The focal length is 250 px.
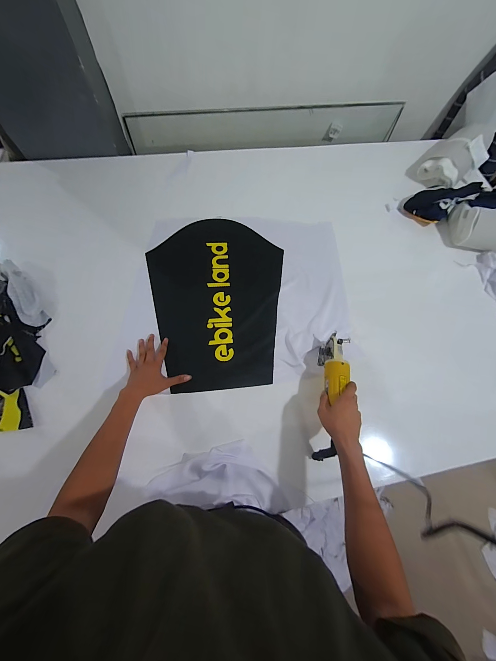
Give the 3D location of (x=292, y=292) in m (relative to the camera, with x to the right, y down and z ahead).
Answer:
(0.138, -0.119, 0.777)

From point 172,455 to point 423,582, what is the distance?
1.74m

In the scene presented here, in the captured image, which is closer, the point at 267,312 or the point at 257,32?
the point at 267,312

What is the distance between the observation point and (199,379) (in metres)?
0.67

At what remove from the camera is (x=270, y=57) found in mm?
1034

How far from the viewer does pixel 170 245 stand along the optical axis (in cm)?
80.9

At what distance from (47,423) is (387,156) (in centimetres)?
158.6

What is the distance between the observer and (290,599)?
24.8cm

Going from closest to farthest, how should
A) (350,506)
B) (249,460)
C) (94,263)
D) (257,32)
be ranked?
(350,506)
(249,460)
(94,263)
(257,32)

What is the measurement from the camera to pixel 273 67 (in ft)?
3.47

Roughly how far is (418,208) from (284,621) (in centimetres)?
114.4

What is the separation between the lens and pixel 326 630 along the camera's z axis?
217mm

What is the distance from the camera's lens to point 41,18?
64.4cm

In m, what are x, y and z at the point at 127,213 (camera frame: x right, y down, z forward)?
(-0.463, -0.451, 0.963)

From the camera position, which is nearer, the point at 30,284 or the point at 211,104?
the point at 30,284

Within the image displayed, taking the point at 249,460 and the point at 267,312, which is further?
the point at 267,312

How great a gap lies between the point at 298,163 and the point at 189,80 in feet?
1.86

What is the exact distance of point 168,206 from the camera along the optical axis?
1023 millimetres

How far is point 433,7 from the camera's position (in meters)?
0.94

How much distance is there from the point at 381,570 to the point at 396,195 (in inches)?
44.53

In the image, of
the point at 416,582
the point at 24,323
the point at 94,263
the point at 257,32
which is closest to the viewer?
the point at 24,323

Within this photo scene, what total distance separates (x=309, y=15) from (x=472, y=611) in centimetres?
277.4

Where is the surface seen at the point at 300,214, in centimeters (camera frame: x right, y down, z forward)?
(22.9, -49.9, 107.8)
